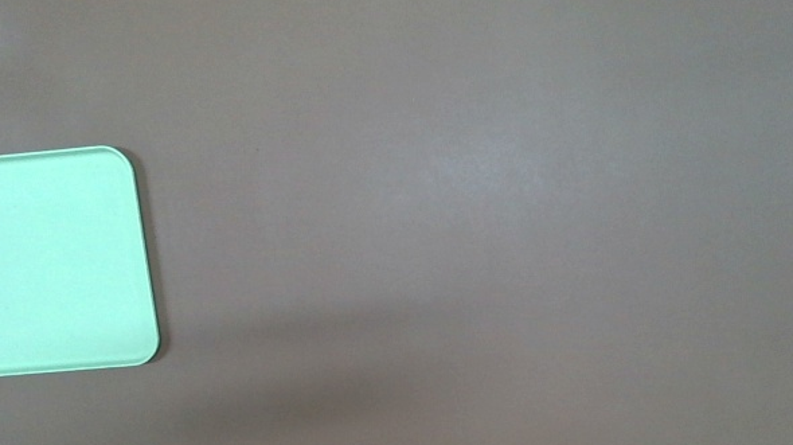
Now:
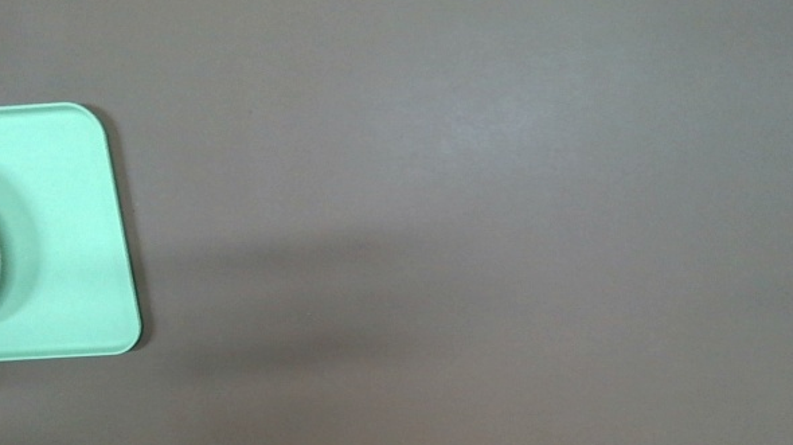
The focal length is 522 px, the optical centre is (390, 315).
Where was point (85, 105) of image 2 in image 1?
[117, 148]
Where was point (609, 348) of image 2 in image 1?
[583, 349]
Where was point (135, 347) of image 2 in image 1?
[152, 359]
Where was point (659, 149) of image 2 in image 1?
[613, 170]
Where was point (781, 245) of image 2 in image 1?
[729, 250]
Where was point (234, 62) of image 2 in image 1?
[244, 108]
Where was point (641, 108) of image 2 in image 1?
[595, 135]
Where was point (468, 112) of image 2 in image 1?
[445, 143]
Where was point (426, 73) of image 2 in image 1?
[408, 112]
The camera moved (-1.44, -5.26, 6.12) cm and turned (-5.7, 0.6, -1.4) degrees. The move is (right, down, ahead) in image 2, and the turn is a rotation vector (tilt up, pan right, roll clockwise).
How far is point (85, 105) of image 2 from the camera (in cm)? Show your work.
Match in image 1: (117, 148)
Lens distortion: small
Without the rotation = (117, 148) rotated by (5.7, -0.6, 1.4) degrees = (104, 80)
Shift in y = 80 - 105 = -25 px
Pixels from centre = 80 - 315 = -235 px
Depth = (focal length * move down - pixels from centre * move ahead) / shift = (522 * (-5.26) - (-235) * 6.12) / (-25) = (-2745.72 - (-1438.2)) / (-25) = -1307.52 / (-25) = 52.3 cm
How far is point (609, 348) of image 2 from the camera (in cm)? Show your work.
Match in image 1: (583, 349)
Lens distortion: small
Without the rotation = (583, 349) rotated by (5.7, -0.6, 1.4) degrees = (576, 302)
Shift in y = 302 - 348 = -46 px
Pixels from centre = 302 - 315 = -13 px
Depth = (focal length * move down - pixels from centre * move ahead) / shift = (522 * (-5.26) - (-13) * 6.12) / (-46) = (-2745.72 - (-79.56)) / (-46) = -2666.16 / (-46) = 58.0 cm
